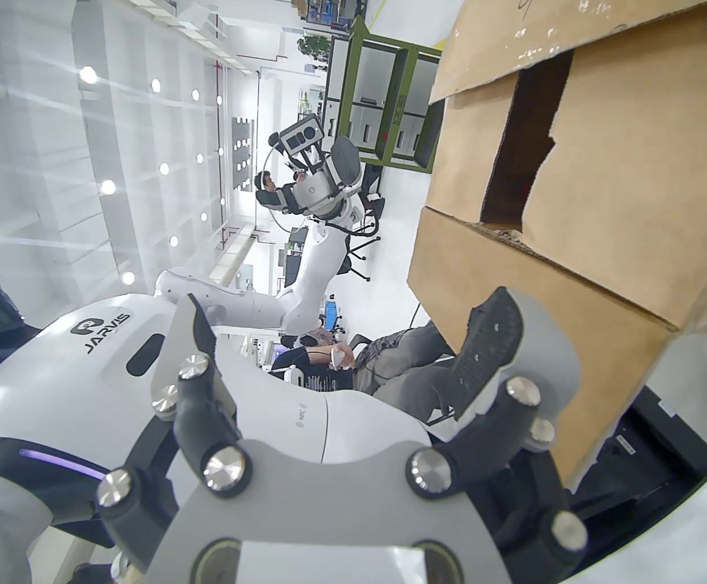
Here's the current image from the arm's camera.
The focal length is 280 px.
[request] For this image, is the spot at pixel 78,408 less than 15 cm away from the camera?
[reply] No
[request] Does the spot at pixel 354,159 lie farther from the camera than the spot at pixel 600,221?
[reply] Yes
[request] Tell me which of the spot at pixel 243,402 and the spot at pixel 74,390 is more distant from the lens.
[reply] The spot at pixel 243,402
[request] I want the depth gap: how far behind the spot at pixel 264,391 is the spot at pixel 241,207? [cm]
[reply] Approximately 669.8 cm
